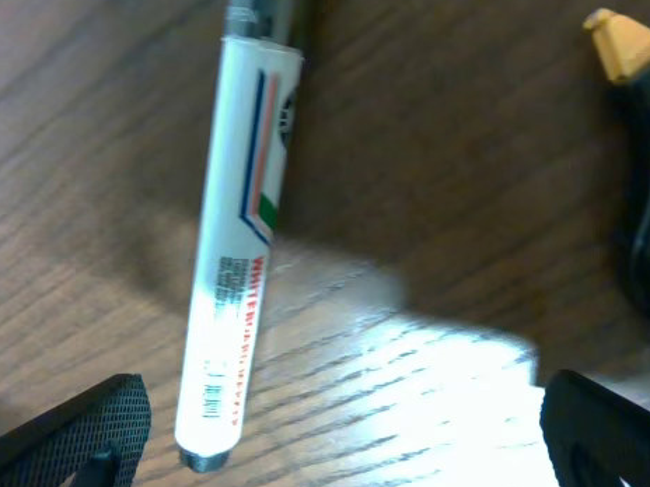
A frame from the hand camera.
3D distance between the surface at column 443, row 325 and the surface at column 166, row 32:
0.089 meters
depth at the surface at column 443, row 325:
0.102 meters
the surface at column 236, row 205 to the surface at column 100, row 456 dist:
0.053 meters
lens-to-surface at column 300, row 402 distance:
0.117 meters
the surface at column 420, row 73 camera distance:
0.089 meters
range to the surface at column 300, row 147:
0.098 meters
